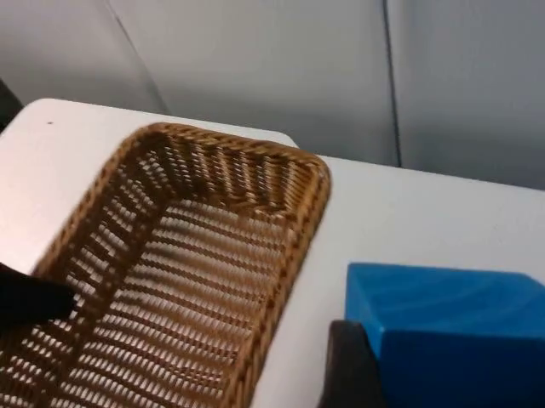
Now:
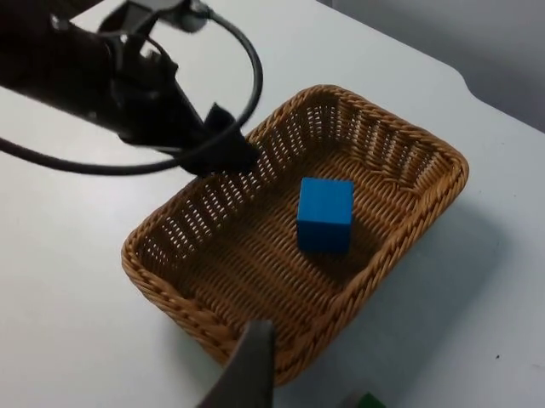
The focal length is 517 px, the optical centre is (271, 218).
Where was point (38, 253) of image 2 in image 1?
out of view
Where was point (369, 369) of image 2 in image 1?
out of view
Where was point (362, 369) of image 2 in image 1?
out of view
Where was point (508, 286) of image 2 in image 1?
hidden
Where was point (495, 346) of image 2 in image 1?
hidden
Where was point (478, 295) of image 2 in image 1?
hidden
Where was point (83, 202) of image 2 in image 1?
out of view
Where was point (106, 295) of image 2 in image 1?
out of view
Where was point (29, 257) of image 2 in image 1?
out of view
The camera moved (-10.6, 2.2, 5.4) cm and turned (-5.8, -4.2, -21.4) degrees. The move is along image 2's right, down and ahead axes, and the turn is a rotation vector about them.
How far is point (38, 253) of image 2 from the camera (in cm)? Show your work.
Match in image 1: out of view, so can't triangulate
Depth: about 54.1 cm
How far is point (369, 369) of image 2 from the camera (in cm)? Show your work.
Match in image 1: out of view, so can't triangulate
Depth: about 45.4 cm
